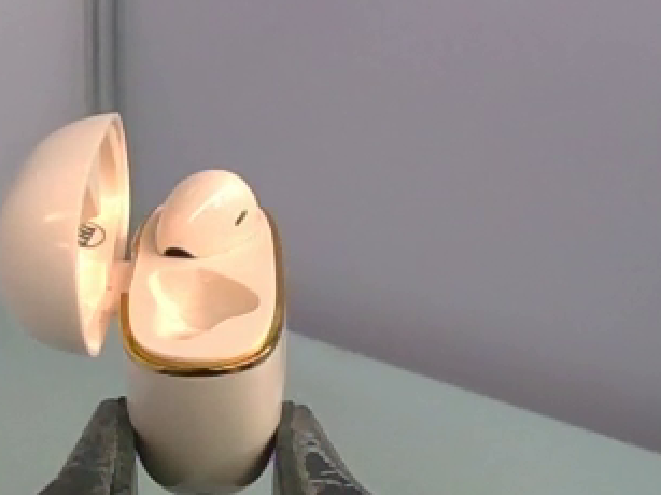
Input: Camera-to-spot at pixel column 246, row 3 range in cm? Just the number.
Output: 88.8
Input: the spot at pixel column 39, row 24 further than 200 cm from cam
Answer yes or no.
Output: no
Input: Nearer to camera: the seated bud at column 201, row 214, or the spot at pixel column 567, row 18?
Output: seated bud at column 201, row 214
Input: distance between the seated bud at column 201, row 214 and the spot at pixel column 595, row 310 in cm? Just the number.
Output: 73.4
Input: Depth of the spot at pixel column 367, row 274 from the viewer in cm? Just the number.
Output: 91.3
